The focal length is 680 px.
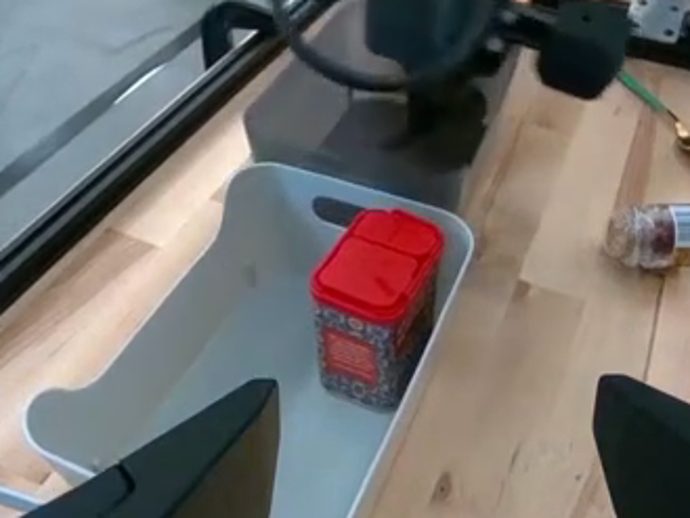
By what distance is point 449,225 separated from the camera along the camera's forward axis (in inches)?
13.49

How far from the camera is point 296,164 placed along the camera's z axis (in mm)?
414

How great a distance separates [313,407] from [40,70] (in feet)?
7.783

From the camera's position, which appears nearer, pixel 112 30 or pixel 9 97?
pixel 9 97

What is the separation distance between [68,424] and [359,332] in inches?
5.18

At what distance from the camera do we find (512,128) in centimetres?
54.8

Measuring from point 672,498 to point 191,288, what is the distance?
308 mm

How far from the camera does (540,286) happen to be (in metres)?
0.425

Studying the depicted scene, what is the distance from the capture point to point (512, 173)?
508 millimetres

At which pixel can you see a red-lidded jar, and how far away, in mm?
(374,305), 302 mm

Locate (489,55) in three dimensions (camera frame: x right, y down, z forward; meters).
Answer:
(0.079, -0.110, 0.368)

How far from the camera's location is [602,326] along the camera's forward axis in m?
0.402

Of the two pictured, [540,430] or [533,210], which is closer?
[540,430]

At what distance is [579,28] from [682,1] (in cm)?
38.5

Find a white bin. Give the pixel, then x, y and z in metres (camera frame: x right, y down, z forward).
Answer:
(240, 261), at (-0.061, 0.001, 0.403)

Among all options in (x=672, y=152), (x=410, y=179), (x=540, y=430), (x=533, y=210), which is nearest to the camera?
(x=540, y=430)

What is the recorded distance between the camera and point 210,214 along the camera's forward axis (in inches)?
18.67

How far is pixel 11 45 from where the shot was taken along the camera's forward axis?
8.217 ft

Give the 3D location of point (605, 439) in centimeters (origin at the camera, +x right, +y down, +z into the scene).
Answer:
(4.0, 2.8, 10.1)
